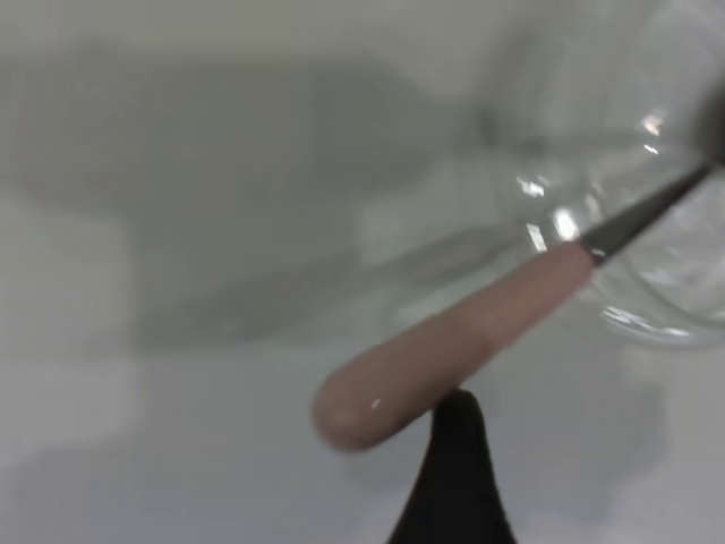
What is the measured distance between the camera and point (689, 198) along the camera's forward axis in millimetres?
172

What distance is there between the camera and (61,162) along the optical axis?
0.141 metres

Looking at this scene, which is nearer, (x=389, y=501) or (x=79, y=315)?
(x=79, y=315)

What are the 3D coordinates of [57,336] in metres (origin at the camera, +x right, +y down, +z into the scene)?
(-0.065, 0.012, 0.145)

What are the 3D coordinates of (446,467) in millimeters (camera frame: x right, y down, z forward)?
(11, 26, 98)

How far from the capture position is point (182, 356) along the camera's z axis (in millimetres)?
151

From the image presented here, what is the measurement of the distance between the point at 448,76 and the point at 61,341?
101 mm

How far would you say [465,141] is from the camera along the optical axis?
0.159m

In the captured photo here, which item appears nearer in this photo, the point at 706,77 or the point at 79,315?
the point at 79,315

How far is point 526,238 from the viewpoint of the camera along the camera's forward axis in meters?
0.165

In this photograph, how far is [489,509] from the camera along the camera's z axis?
8.8 centimetres

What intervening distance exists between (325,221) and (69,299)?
2.20 inches

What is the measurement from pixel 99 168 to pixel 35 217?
0.016 meters

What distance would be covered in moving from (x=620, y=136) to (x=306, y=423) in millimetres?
101

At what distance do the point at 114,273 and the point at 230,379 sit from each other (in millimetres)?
33

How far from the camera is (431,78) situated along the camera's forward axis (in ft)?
0.511

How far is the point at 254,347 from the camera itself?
0.155 metres

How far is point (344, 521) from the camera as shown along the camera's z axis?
165 millimetres

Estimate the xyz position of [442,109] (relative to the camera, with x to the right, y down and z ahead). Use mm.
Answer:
(16, -39, 157)

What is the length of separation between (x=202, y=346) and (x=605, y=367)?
3.88 inches

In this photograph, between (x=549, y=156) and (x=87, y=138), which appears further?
(x=549, y=156)
